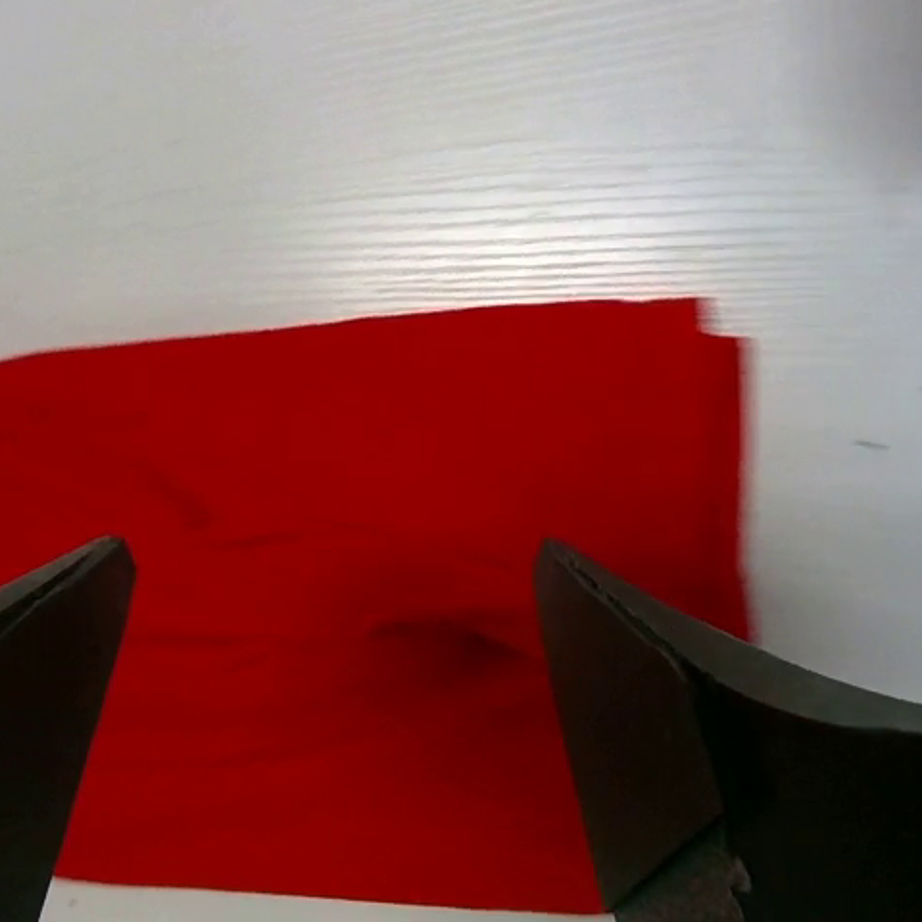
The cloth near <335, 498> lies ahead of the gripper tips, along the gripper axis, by 80 millimeters.
